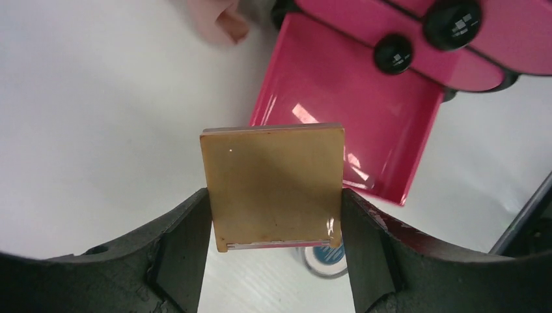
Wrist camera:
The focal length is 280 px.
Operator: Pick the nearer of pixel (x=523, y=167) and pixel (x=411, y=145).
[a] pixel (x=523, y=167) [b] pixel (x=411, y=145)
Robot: b
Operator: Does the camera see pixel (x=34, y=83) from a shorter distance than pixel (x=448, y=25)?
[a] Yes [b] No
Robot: b
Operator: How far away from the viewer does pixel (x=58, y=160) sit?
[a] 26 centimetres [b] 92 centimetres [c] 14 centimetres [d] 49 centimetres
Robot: a
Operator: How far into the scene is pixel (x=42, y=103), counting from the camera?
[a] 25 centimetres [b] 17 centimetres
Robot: a
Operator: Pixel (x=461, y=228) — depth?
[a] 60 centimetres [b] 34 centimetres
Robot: b
